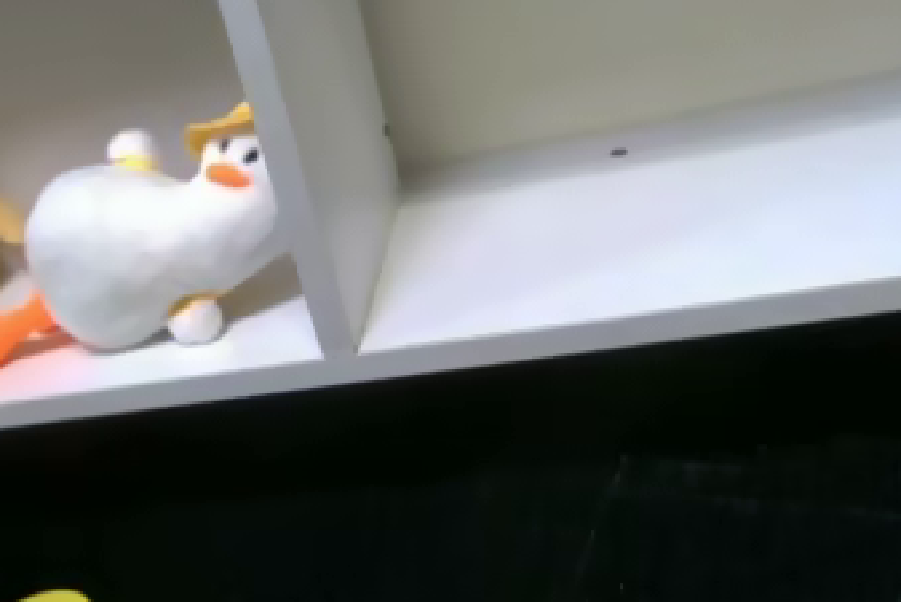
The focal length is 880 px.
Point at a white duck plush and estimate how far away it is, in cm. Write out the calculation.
Pixel: (145, 244)
Endpoints: (84, 169), (125, 346)
Size in pixels = sqrt((125 - 84)^2 + (346 - 169)^2) = 182 px
Real size: about 7.5 cm
Distance = focal length * real size / size in pixels = 880 * 7.5 / 182 = 36.3 cm
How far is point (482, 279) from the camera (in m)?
0.345
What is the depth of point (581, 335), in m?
0.300
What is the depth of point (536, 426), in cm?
40.0
